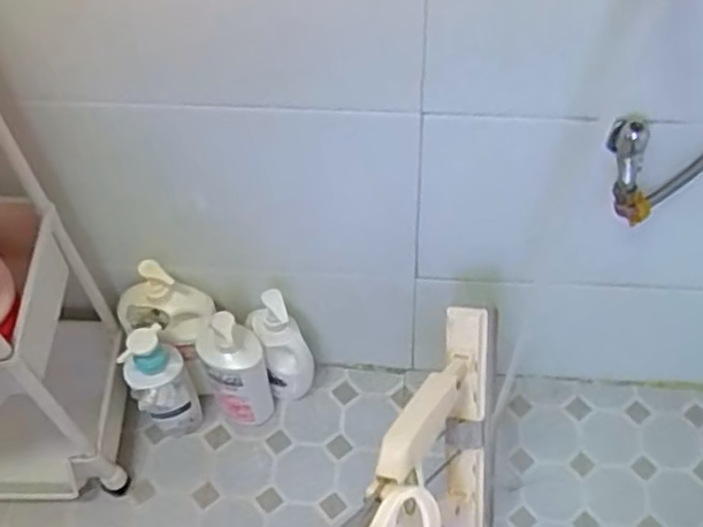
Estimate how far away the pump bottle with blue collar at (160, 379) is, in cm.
107.8
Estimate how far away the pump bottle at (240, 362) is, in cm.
109.4
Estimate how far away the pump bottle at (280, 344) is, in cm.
112.1
